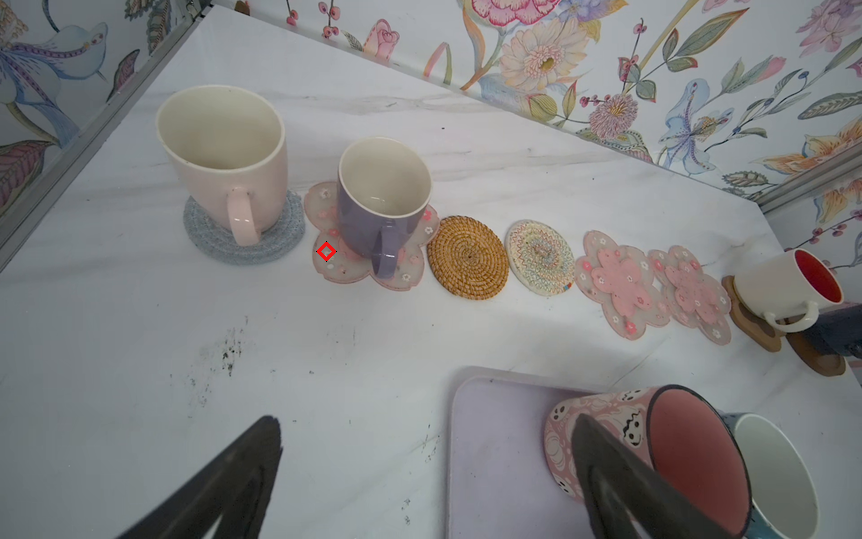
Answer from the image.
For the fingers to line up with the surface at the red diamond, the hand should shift 10.1 cm left.
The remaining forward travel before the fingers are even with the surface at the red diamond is 22.8 cm.
